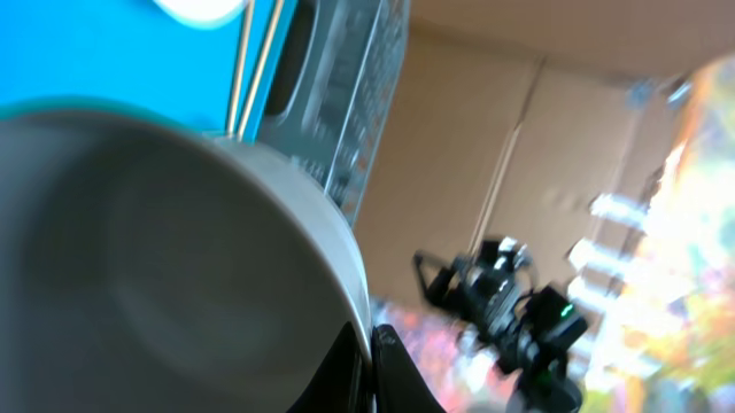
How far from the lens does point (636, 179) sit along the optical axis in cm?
106.3

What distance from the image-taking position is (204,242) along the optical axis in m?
0.129

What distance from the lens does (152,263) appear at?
12.8 centimetres

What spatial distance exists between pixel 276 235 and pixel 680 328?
1.389 m

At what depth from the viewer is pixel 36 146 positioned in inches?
3.58

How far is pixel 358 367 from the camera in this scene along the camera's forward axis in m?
0.070

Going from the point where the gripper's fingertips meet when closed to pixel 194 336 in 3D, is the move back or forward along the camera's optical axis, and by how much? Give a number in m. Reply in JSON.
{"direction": "forward", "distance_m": 0.041}

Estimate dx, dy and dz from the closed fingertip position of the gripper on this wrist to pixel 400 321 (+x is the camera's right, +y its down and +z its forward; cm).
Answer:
(9.1, 29.7, 98.3)

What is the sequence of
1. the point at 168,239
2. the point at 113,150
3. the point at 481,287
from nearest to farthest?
the point at 113,150, the point at 168,239, the point at 481,287

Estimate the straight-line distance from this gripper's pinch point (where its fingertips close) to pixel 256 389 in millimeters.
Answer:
65

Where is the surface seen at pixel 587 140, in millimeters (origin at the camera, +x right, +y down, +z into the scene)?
(626, -193, 1062)

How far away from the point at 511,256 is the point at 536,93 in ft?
2.404

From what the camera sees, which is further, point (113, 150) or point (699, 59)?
point (699, 59)

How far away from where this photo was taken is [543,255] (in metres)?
1.068

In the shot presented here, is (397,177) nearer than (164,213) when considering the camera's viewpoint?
No

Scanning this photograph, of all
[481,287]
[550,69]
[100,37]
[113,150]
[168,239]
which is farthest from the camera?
[550,69]

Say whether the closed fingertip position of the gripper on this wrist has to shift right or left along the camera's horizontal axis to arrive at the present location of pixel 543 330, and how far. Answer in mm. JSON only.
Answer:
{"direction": "right", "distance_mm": 230}

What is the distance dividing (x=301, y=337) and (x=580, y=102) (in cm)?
117.1

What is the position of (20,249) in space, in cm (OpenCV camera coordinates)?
(-10.0, 1.2, 10.6)

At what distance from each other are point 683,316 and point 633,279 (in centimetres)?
18.6

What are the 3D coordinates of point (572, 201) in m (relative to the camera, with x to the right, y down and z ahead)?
(0.585, -0.018, 1.068)

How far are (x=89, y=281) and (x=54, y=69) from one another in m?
0.127

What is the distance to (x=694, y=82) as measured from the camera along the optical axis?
103.4cm

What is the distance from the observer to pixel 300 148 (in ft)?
1.418

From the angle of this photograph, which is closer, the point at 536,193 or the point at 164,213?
the point at 164,213

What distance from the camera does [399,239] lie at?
1.071 meters

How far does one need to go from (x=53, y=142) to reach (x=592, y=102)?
1.234 m
